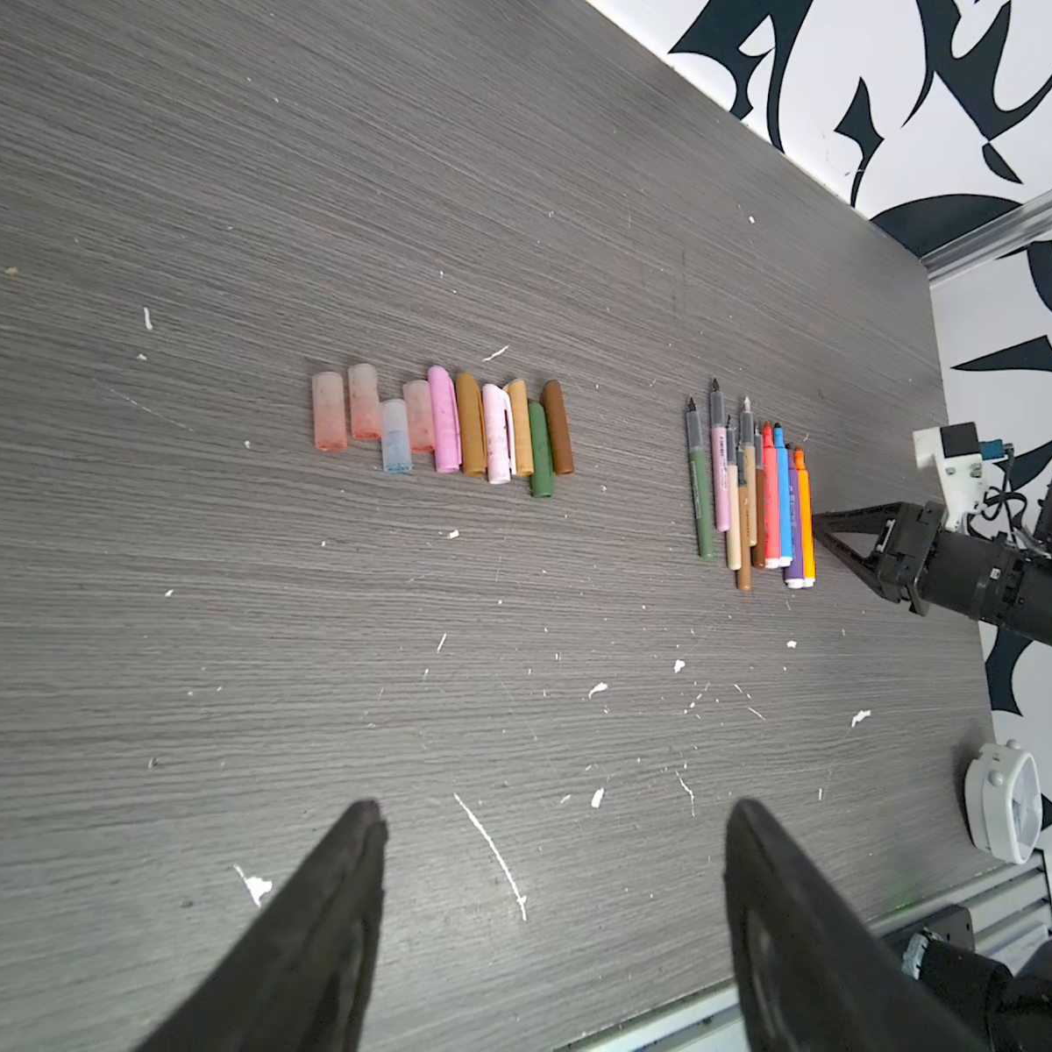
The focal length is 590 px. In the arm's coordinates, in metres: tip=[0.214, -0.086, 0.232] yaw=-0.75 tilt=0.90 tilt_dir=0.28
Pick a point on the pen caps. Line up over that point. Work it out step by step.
Pen caps: at (444, 424)
Going straight down, the gripper lands at: (280, 735)
Error right in the image ≈ 0.068 m
Error up in the image ≈ 0.156 m
Image right, in the arm's axes = (cos(yaw), sin(yaw)) = (cos(-0.75), sin(-0.75)) = (0.732, -0.682)
Image up, in the arm's axes = (-sin(yaw), cos(yaw)) = (0.682, 0.732)
Move = error right × image right + error up × image up = 0.068 × (0.732, -0.682) + 0.156 × (0.682, 0.732) = (0.156, 0.068) m
Target = tip + move = (0.214, -0.086) + (0.156, 0.068) = (0.370, -0.018) m
Length of the move = √(0.156² + 0.068²) = 0.170 m
Lined up before the move (within 0.02 m)? 0.170 ≥ 0.02, so no
